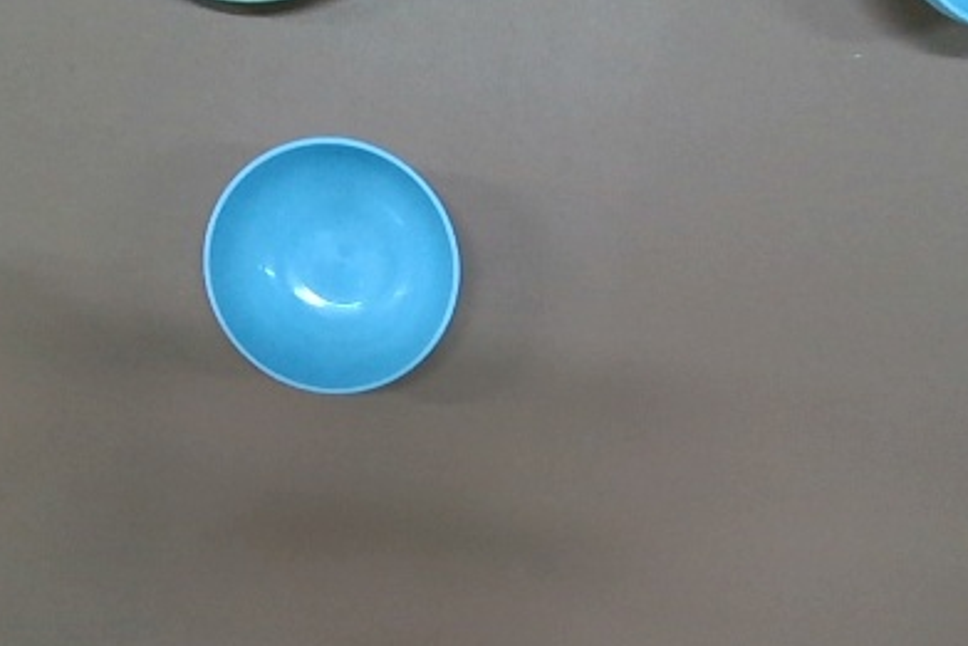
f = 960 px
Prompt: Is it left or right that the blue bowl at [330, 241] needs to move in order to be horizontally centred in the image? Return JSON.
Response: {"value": "right"}

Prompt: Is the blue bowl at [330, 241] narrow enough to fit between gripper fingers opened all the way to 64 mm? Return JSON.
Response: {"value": false}

